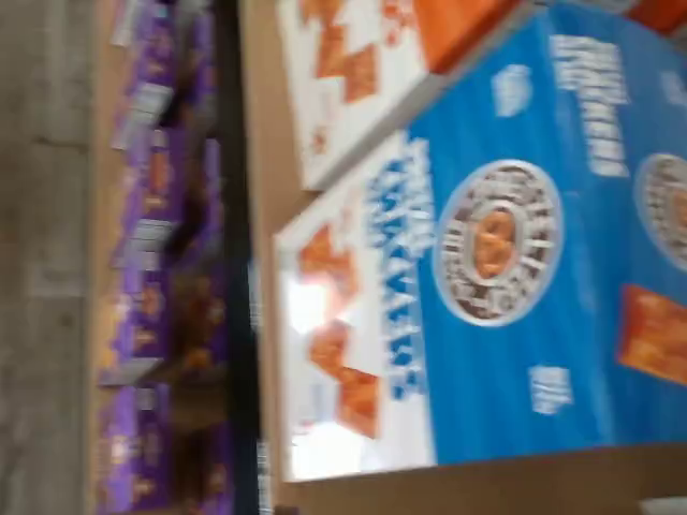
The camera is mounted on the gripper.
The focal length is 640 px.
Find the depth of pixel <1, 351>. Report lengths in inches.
It's about 37.5 in away.
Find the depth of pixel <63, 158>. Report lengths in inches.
It's about 43.1 in away.
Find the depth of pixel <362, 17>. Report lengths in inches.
It's about 13.8 in away.
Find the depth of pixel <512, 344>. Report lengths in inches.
It's about 8.1 in away.
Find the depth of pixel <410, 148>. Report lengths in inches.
It's about 10.7 in away.
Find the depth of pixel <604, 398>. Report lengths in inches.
It's about 6.9 in away.
